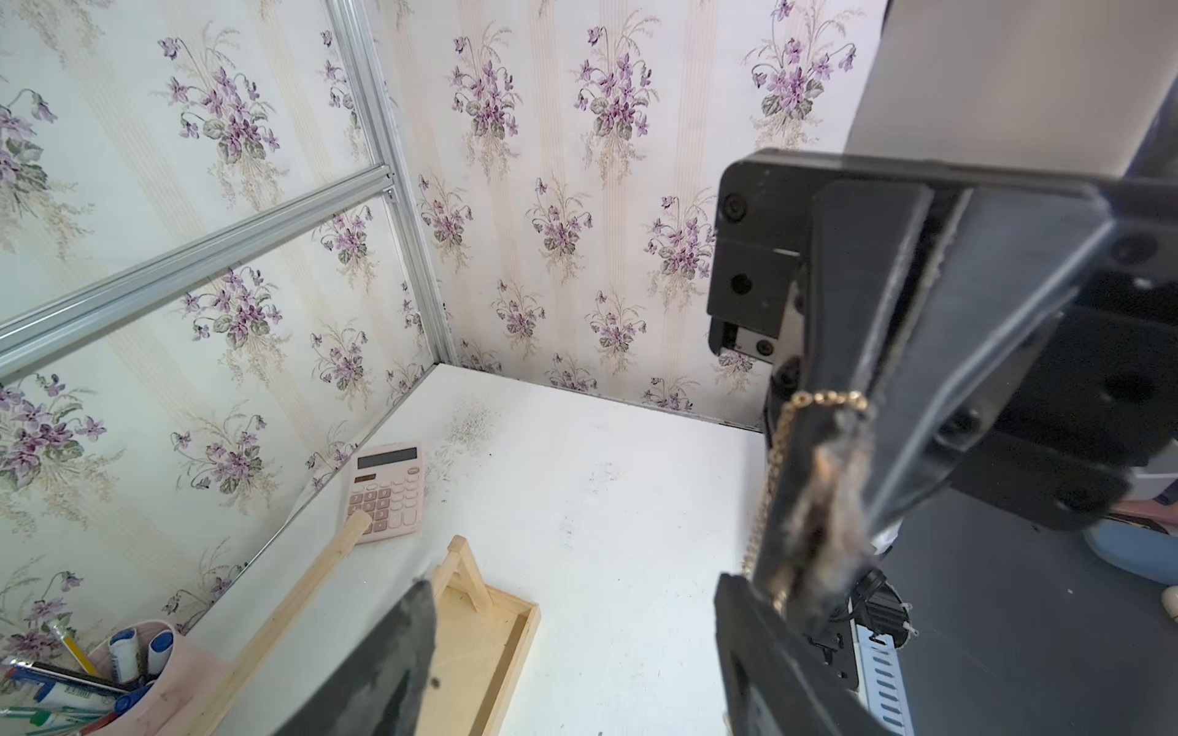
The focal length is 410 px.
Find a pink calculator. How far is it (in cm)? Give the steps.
Position in the image: (386, 484)
Opposite edges: (378, 446), (387, 537)
Span in the image = √((387 − 378)² + (537 − 446)²) = 91 px
Physical span ≈ 14.9 cm
Distance from the camera = focal length × physical span / span in the image = 410 × 14.9 / 91 = 67.1 cm
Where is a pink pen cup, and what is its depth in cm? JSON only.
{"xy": [165, 711], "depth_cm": 40.6}
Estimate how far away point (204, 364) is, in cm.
54.1
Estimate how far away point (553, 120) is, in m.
0.64
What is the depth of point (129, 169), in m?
0.45
